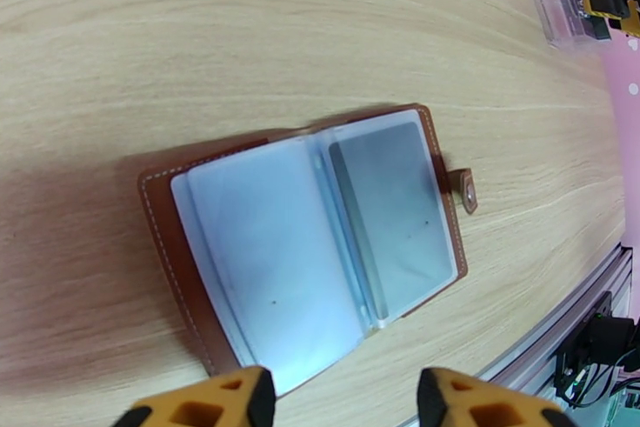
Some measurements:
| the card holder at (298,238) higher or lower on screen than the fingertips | Higher. |
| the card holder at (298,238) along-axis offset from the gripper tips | 0.065 meters. |
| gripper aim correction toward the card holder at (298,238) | 0.019 meters to the left, then 0.005 meters up. |
